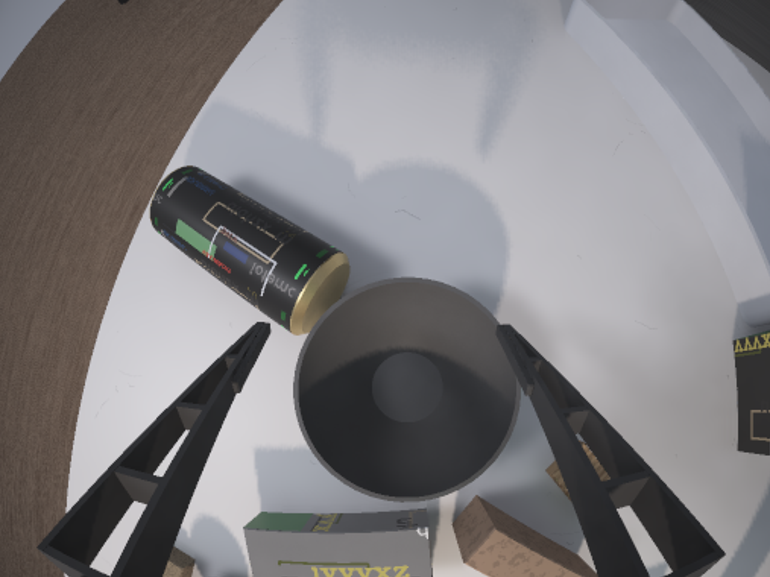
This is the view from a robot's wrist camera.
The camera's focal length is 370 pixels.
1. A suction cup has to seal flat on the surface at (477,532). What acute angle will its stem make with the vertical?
about 90°
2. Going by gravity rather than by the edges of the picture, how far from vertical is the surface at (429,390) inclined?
about 90°
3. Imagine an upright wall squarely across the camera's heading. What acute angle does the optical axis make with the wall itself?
about 14°
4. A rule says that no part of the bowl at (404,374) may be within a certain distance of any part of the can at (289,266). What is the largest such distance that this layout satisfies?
about 0.010 m
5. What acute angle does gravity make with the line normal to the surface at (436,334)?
about 51°
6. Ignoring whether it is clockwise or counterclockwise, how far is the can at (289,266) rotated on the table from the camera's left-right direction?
about 32°
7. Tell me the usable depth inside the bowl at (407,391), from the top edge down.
about 0.048 m
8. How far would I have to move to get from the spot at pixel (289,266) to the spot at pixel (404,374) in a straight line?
about 0.092 m
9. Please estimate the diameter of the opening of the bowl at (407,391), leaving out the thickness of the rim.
about 0.103 m
